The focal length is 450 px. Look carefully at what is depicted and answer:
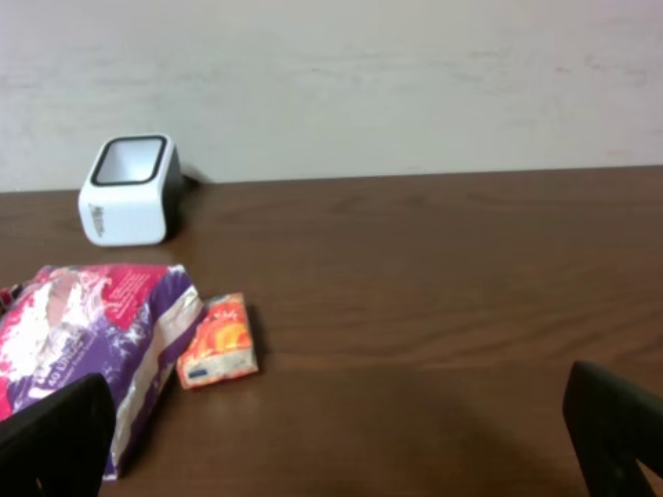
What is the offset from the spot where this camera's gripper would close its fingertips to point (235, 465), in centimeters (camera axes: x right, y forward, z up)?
(-5.5, 16.5, -9.2)

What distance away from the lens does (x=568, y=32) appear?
0.515m

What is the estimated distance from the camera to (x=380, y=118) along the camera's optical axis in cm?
56.8

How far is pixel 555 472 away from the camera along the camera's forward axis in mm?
246

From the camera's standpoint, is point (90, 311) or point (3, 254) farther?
point (3, 254)

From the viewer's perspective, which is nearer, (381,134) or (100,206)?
(100,206)

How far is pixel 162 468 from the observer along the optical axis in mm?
260

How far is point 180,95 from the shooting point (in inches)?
21.82

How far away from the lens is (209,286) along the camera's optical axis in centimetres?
41.3

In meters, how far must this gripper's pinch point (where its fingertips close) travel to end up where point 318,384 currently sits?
0.221

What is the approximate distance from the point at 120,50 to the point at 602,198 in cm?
59.6

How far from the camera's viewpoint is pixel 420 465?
25.4cm

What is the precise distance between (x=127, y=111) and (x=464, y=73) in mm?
422

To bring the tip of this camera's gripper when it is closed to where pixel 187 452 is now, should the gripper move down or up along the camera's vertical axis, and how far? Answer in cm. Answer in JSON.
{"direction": "down", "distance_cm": 8.8}

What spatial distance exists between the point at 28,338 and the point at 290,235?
26.6 cm

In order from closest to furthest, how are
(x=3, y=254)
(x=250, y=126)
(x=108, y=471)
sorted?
(x=108, y=471), (x=3, y=254), (x=250, y=126)

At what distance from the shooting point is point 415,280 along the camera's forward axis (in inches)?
15.86

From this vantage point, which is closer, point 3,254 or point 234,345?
point 234,345

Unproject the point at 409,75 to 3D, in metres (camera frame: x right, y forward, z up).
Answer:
(0.094, 0.540, 0.210)

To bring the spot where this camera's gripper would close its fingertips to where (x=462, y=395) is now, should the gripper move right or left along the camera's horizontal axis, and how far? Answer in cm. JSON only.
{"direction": "right", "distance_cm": 8.6}

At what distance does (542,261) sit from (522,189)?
6.41 inches

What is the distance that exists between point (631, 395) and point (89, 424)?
0.100 metres

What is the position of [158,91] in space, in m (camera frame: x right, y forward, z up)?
(-0.215, 0.551, 0.194)

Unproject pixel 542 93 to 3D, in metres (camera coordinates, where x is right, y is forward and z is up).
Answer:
(0.261, 0.551, 0.192)

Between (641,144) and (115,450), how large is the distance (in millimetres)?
675

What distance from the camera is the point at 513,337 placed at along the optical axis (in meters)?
0.337

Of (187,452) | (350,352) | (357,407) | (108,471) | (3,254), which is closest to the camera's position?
(108,471)
